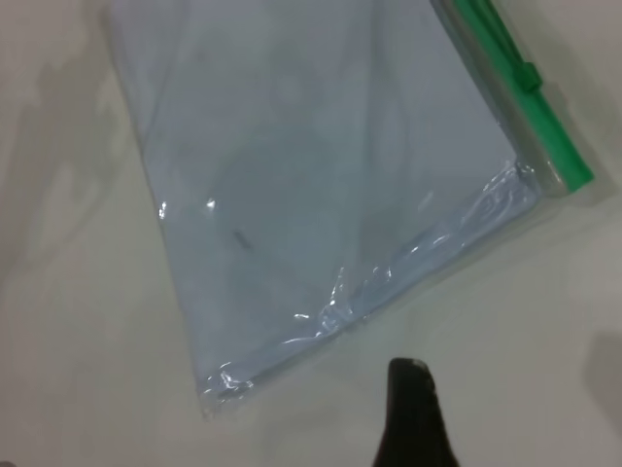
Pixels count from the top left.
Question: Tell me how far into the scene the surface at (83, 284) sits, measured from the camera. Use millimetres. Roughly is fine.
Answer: 427 mm

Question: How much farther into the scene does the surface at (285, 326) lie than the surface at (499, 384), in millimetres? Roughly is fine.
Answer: 72 mm

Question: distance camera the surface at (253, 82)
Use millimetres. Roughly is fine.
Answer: 339 mm

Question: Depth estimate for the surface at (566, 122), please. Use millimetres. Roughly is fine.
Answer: 229 mm

